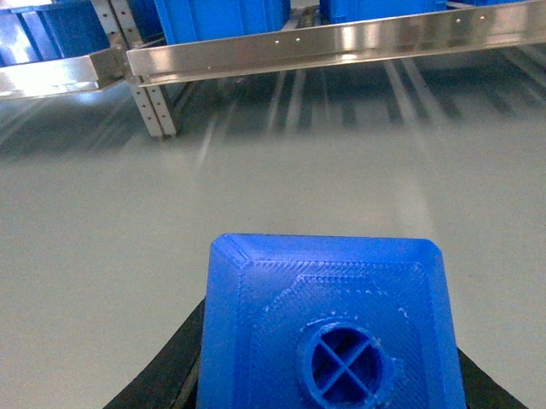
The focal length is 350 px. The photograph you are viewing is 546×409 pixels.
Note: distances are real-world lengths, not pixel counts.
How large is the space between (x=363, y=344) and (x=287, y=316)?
0.014 meters

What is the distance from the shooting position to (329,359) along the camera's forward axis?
0.061 meters

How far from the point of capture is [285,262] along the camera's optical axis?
0.214 feet

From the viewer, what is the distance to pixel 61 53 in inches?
41.96

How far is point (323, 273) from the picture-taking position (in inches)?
2.54

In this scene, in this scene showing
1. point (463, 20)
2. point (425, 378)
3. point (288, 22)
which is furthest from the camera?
point (288, 22)

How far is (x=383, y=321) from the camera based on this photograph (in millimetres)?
62

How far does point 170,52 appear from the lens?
3.283 ft

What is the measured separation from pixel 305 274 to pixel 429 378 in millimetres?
28

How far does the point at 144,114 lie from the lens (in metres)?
1.291

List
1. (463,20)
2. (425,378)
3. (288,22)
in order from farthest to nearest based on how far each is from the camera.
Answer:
(288,22) → (463,20) → (425,378)

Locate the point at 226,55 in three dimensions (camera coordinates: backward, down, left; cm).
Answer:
(-99.5, -45.8, 15.7)

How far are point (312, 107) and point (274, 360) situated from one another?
4.735ft

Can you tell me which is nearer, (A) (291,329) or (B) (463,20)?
(A) (291,329)

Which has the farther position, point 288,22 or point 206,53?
point 288,22

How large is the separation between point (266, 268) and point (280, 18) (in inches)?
44.53

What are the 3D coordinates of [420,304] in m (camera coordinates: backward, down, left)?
(-0.063, 0.017, -0.026)

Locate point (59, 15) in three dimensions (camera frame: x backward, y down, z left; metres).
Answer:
(-1.036, -0.599, 0.668)

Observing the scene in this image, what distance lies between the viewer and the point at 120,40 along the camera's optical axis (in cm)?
112.5

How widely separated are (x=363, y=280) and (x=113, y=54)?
1.340 m

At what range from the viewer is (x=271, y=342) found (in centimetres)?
6.1

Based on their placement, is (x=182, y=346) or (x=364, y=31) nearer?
(x=182, y=346)

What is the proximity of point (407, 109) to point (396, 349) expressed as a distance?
1.377 meters
